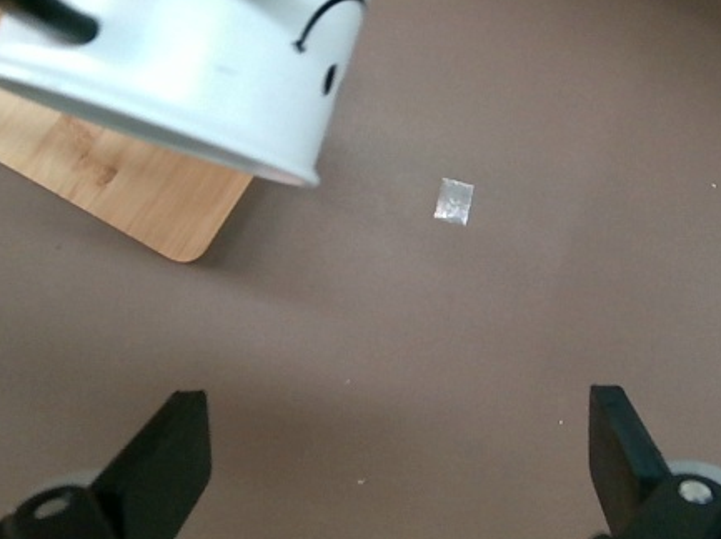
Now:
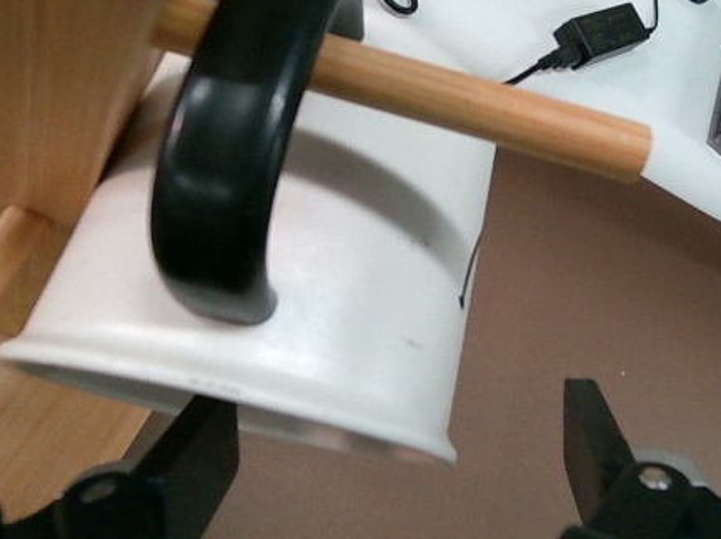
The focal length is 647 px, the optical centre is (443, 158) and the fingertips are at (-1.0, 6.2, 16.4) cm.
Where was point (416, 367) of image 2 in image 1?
[228, 88]
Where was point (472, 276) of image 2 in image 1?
[322, 32]
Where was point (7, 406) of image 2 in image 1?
[147, 164]
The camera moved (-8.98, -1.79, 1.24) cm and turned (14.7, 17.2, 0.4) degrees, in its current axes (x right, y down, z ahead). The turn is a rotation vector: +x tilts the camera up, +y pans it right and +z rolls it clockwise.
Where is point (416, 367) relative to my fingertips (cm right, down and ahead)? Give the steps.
Match in image 1: (228, 88)
Lens distortion: small
With the camera's turn undone = (228, 88) rotated by (-14.7, -17.2, -0.4) degrees = (-23, 261)
Parallax in x = -23 − 416 = -439 px
Pixels from centre = -23 − 443 = -466 px
Depth = (focal length × move right − pixels from centre × move ahead) ÷ parallax = (647 × (-8.98) − (-466) × 1.24) ÷ (-439) = (-5810.06 − (-577.84)) ÷ (-439) = -5232.22 ÷ (-439) = 11.9 cm
Right of the camera = (x − centre x) × depth ÷ focal length = (416 − 443) × 11.9 ÷ 647 = -0.5 cm
Down from the camera = (y − centre y) × depth ÷ focal length = (367 − 158) × 11.9 ÷ 647 = 3.8 cm
Offset = (right, down, depth) − fingertips = (-0.5, 3.8, 11.9) − (-1.0, 6.2, 16.4) = (0.5, -2.4, -4.5) cm
Between the fingers? no
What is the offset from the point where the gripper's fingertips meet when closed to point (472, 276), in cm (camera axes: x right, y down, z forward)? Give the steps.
Match in image 1: (322, 32)
Lens distortion: small
With the camera's turn undone = (322, 32) rotated by (-14.7, -17.2, -0.4) degrees = (105, 198)
Parallax in x = 105 − 472 = -367 px
Pixels from centre = 105 − 443 = -338 px
Depth = (focal length × move right − pixels from centre × move ahead) ÷ parallax = (647 × (-8.98) − (-338) × 1.24) ÷ (-367) = (-5810.06 − (-419.12)) ÷ (-367) = -5390.94 ÷ (-367) = 14.7 cm
Right of the camera = (x − centre x) × depth ÷ focal length = (472 − 443) × 14.7 ÷ 647 = 0.7 cm
Down from the camera = (y − centre y) × depth ÷ focal length = (276 − 158) × 14.7 ÷ 647 = 2.7 cm
Offset = (right, down, depth) − fingertips = (0.7, 2.7, 14.7) − (-1.0, 6.2, 16.4) = (1.7, -3.5, -1.7) cm
Between the fingers? no
